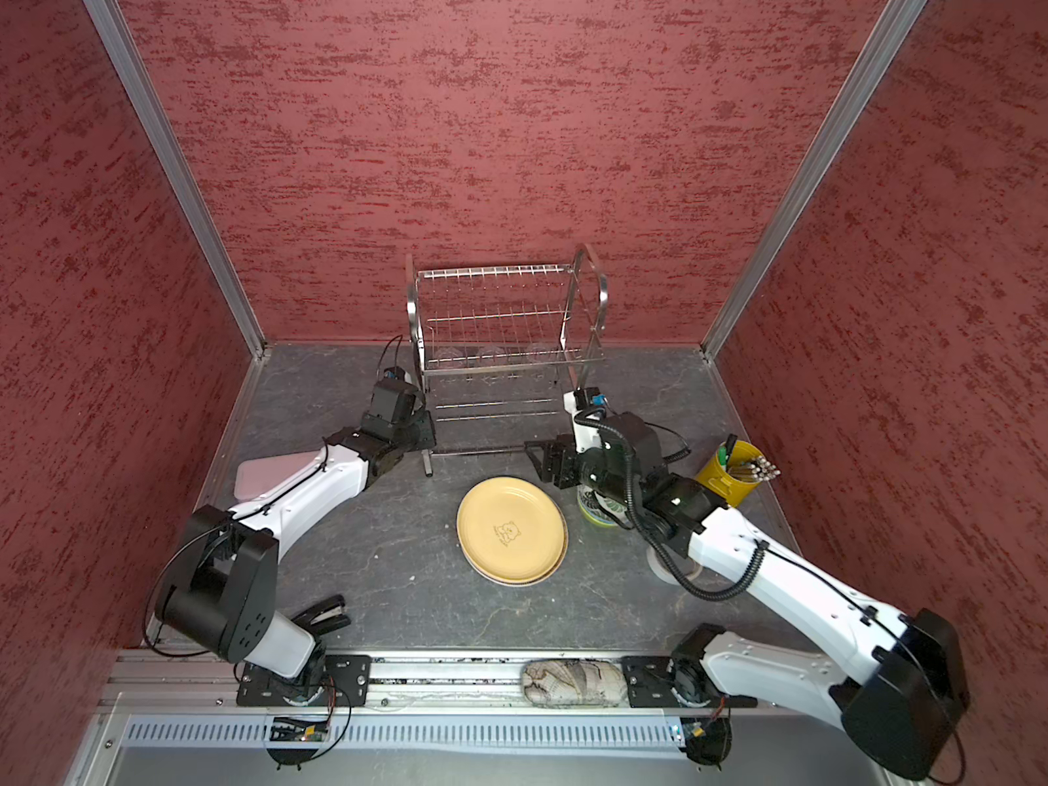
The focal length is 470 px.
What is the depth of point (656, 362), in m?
1.207
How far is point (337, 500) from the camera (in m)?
0.584
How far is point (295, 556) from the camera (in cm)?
88.8
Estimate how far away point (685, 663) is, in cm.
66.7
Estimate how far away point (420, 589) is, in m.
0.849
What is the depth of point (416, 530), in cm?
92.0
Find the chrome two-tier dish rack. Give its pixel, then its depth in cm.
(496, 374), 104.4 cm
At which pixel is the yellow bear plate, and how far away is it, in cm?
(510, 531), 88.6 cm
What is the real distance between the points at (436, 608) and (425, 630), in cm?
3.9
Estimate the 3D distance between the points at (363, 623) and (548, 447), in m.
0.452
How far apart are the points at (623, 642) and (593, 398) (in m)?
0.435
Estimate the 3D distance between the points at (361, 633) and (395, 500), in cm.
24.6
